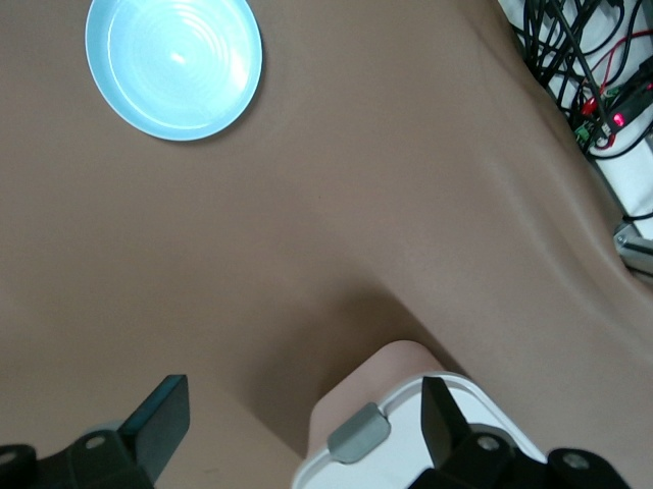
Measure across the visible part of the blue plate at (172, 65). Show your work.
Actual size ≈ 18.4 cm
Edge pixels: (90, 70), (261, 70)
Apparent size = 261 − 90 = 171 px
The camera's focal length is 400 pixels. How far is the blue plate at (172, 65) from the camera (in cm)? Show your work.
Depth = focal length × actual size ÷ apparent size = 400 × 18.4 ÷ 171 = 43.0 cm
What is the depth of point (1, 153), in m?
0.45
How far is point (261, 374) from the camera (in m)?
0.54
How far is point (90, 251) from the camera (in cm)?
48.1
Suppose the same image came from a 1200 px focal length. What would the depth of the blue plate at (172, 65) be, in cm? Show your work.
Depth = focal length × actual size ÷ apparent size = 1200 × 18.4 ÷ 171 = 129.1 cm
